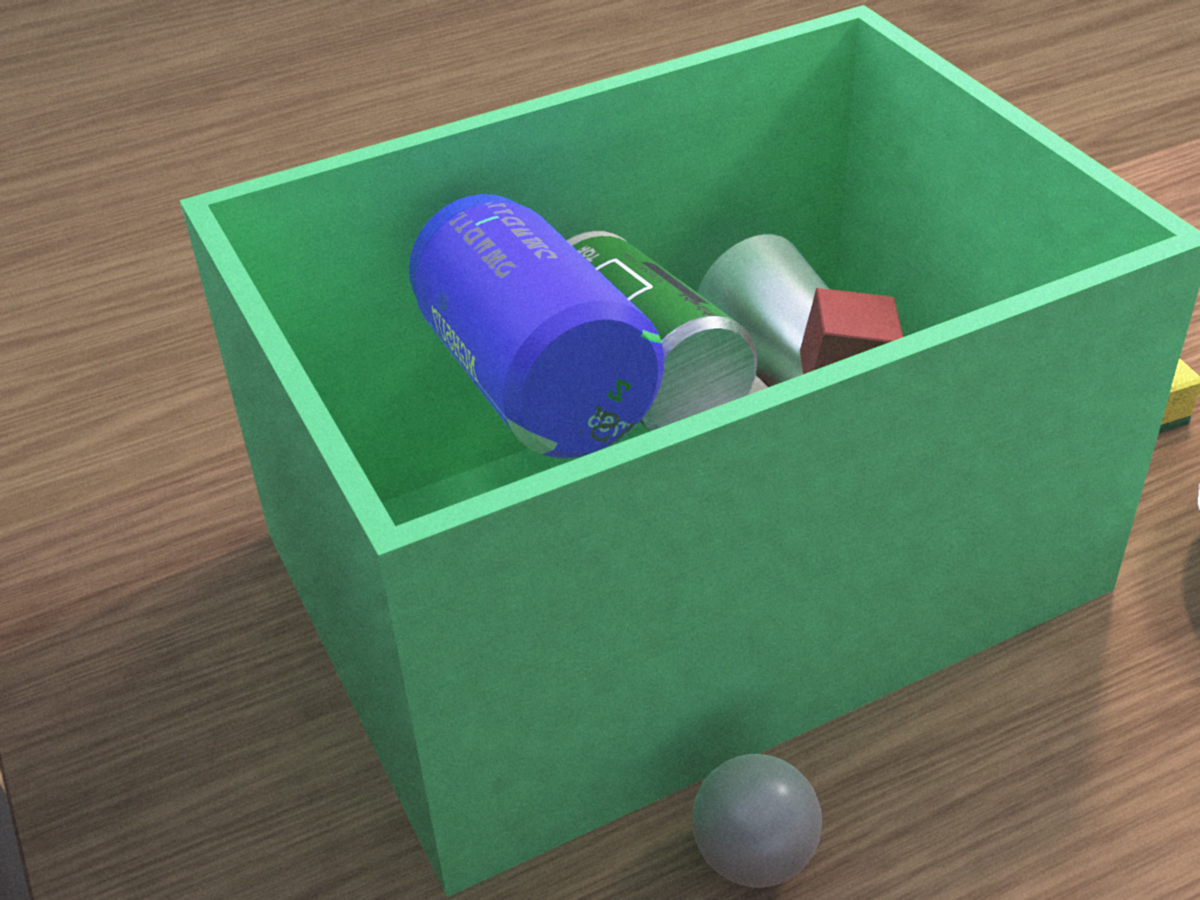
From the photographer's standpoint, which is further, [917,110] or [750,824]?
[917,110]

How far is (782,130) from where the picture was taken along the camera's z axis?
2.704 feet

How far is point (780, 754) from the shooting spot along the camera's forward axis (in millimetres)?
715

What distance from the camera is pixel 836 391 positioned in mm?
580

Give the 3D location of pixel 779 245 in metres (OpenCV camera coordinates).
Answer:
(0.099, -0.112, 0.821)

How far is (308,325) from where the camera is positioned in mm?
755

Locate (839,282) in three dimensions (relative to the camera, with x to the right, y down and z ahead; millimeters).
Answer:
(147, -103, 916)

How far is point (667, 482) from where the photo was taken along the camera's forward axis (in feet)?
1.857

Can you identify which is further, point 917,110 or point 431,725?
point 917,110

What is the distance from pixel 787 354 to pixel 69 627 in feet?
1.333

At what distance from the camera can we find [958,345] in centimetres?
59.9

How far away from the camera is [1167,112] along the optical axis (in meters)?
2.616

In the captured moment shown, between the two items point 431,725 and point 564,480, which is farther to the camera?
point 431,725

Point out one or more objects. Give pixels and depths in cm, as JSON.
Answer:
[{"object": "jar", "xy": [535, 326], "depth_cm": 62.5}]

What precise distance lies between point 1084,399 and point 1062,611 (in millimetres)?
153

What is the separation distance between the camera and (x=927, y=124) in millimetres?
778

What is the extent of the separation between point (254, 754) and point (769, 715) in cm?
25.0

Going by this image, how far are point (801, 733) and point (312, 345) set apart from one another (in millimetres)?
313
